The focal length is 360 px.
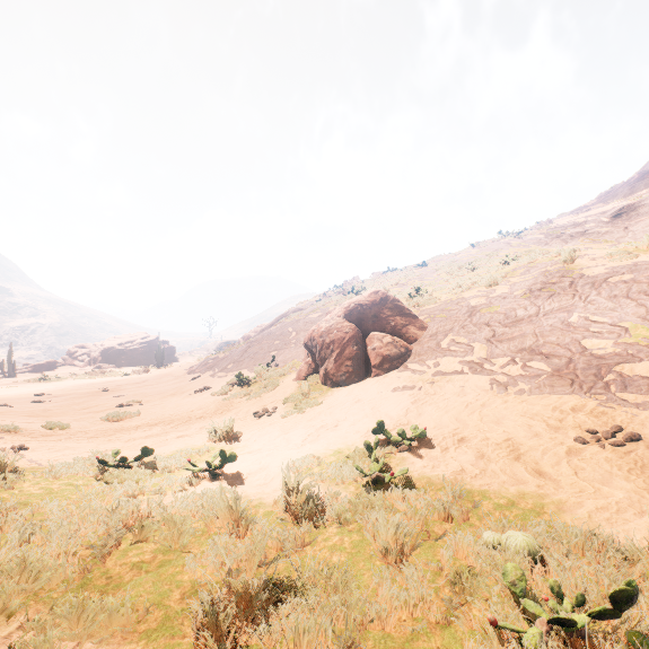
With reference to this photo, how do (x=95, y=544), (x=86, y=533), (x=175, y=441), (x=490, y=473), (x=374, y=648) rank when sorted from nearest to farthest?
(x=374, y=648), (x=95, y=544), (x=86, y=533), (x=490, y=473), (x=175, y=441)

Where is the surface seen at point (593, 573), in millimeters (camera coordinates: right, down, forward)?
(1953, 1816, 2553)

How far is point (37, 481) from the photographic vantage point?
4621 mm

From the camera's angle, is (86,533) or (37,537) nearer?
(37,537)

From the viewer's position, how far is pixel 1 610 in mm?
2337

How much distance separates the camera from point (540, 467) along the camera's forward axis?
4.42 metres

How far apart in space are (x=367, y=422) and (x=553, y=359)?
4.04 metres

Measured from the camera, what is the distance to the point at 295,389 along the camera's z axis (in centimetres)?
1069

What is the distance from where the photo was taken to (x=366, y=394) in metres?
8.71

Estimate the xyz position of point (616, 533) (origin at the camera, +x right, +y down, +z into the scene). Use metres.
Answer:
(2.57, 1.84, 3.08)

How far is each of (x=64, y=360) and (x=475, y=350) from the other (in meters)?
60.8

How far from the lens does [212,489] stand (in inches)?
175

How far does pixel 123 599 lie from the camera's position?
2.55 meters

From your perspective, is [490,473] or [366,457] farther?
[366,457]

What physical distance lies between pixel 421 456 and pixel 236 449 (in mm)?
3329

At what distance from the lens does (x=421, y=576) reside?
2695mm

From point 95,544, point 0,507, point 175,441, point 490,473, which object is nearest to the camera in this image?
point 95,544

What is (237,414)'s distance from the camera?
958 centimetres

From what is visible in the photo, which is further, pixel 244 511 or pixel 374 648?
pixel 244 511

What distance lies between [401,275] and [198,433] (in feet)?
51.3

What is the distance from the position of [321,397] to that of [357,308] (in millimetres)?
3214

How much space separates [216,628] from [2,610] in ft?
4.57

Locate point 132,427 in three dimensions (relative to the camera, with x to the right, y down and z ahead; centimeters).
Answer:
(-479, 259, 914)
